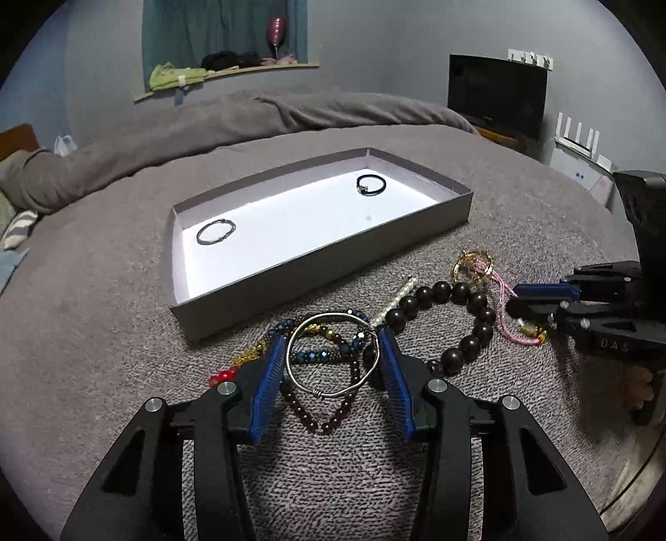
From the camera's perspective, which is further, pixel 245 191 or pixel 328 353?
pixel 245 191

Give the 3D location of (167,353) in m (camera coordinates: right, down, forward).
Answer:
(-0.117, 0.055, 0.149)

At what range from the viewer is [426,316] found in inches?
6.51

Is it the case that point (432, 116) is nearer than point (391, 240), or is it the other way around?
point (391, 240)

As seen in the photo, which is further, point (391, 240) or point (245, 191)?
point (245, 191)

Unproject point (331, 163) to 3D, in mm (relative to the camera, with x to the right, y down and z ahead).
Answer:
(-2, -159, 341)

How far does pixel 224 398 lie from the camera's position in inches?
2.73

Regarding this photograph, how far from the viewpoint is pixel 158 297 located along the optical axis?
18.8 cm

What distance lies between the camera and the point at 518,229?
0.239m

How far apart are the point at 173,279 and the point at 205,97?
7.203 ft

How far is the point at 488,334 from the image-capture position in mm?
134

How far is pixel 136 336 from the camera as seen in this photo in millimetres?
157

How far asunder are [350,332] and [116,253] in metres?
0.309

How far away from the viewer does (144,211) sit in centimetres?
32.8

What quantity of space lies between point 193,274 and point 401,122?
812 mm

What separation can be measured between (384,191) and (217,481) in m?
0.322

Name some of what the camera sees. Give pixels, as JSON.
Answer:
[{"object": "dark red bead strand", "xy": [326, 428]}, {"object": "blue beaded bracelet", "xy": [329, 356]}, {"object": "bed", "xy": [104, 333]}]

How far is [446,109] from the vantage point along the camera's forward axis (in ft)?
2.538
